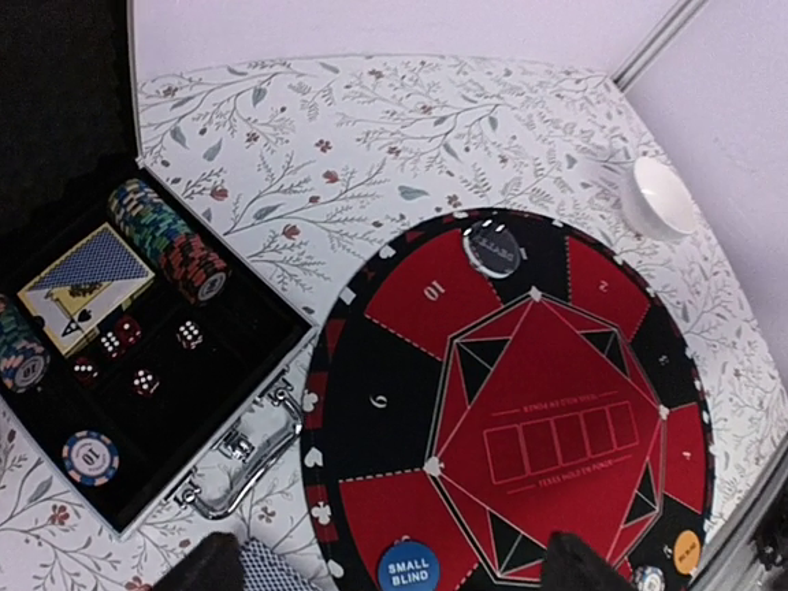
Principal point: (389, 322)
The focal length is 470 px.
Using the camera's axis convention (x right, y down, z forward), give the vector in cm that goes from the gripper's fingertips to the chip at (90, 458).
(-19.8, 3.8, 16.3)
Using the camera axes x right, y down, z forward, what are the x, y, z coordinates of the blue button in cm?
(1.5, 18.1, 31.3)
